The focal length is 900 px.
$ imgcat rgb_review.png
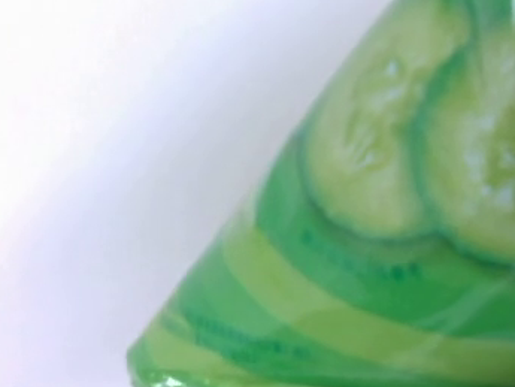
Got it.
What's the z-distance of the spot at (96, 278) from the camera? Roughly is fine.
17 inches
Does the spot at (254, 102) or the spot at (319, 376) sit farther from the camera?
the spot at (254, 102)
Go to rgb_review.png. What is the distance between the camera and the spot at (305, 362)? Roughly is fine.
5 inches
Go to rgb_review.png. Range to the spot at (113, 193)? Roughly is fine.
16 inches
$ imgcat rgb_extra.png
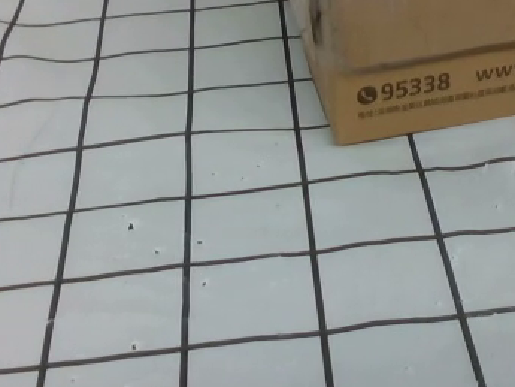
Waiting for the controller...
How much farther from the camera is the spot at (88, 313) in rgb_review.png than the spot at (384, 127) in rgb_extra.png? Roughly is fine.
3 inches
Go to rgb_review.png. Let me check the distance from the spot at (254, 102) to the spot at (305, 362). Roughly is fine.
10 inches
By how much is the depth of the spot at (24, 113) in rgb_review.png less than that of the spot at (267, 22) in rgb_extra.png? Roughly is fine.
5 inches
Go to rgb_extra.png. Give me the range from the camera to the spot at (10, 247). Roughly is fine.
15 inches
